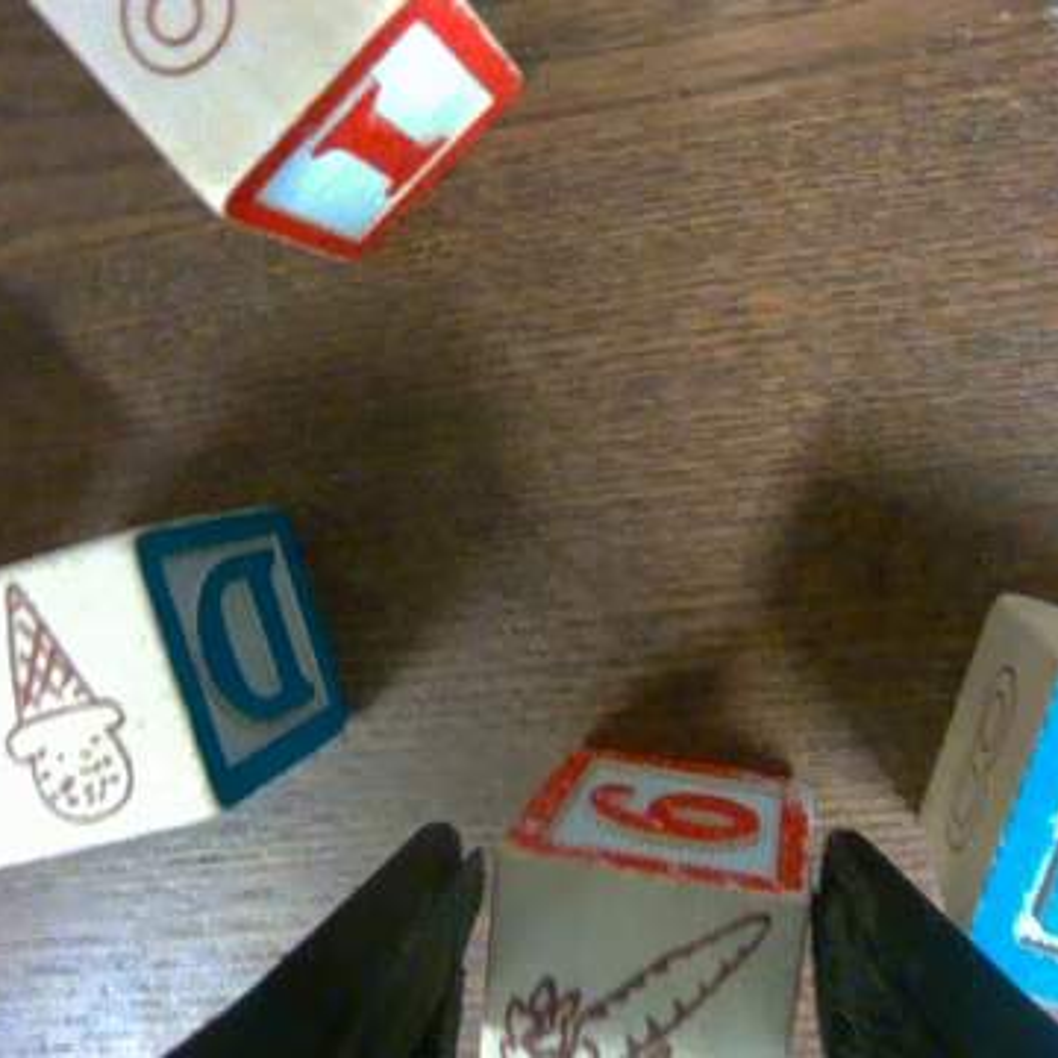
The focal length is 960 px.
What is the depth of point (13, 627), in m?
0.095
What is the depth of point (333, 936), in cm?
6.9
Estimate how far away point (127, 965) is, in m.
0.133
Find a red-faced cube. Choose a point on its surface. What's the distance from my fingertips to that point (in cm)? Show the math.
Where the fingertips would meet: at (633, 875), depth ≈ 9.5 cm
Red-faced cube: at (653, 853), depth ≈ 8.9 cm
Ahead = object depth − fingertip depth = 8.9 − 9.5 = -0.6 cm
Right of the fingertips ≈ 0.2 cm
Down from the fingertips ≈ -0.4 cm
Distance = √(ahead² + right² + down²) = √((-0.6)² + 0.2² + (-0.4)²) = 0.7 cm
